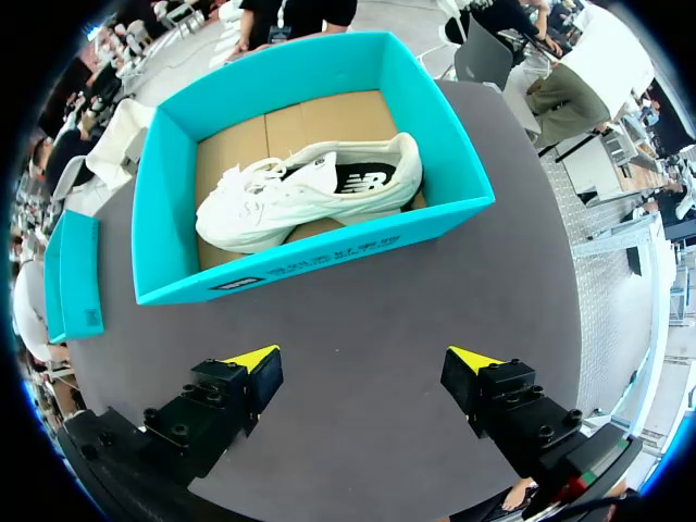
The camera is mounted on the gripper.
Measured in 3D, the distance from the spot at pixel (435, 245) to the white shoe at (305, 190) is 20 cm.
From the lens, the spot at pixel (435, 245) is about 31 cm away.
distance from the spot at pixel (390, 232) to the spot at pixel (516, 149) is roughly 39 cm
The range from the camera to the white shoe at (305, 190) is 19 cm.
